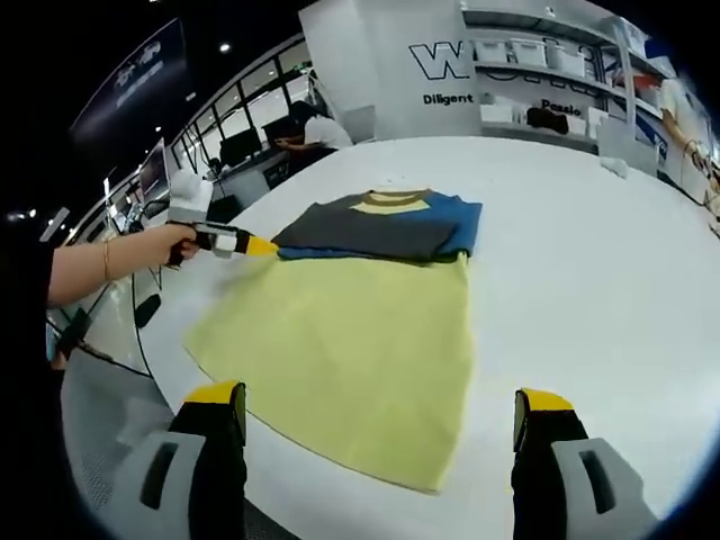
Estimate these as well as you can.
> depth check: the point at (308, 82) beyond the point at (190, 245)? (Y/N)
Y.
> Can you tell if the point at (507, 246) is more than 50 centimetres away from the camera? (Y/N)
N.
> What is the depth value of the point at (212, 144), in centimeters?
Around 364 centimetres.
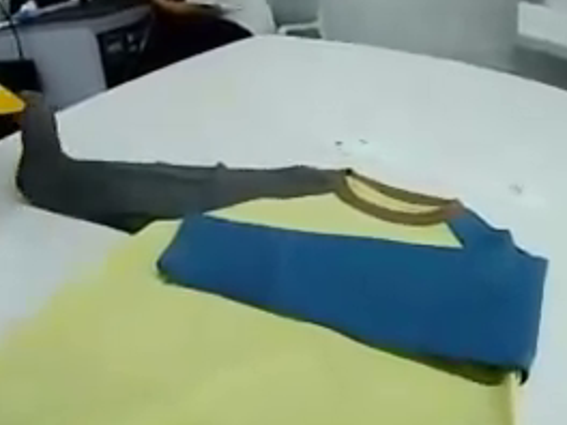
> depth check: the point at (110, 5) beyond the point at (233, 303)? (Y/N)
Y.
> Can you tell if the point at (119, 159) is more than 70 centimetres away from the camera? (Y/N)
N.
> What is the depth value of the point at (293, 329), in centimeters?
Around 31 centimetres.
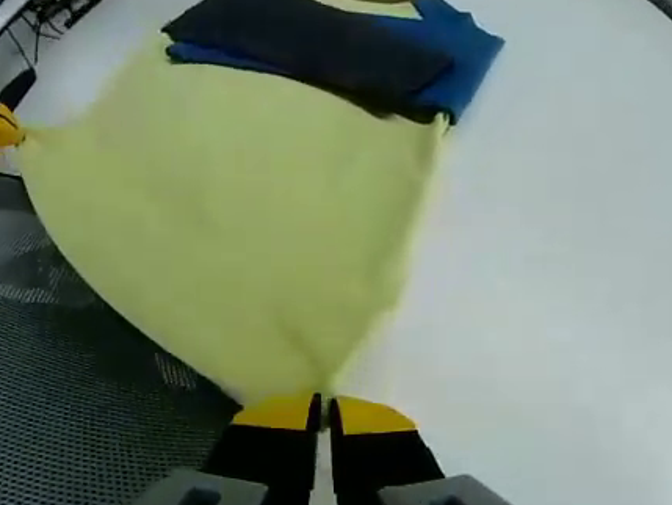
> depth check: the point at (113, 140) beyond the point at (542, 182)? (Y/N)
Y.
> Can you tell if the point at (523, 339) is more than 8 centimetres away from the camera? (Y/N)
Y.
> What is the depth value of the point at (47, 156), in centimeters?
Around 24 centimetres.
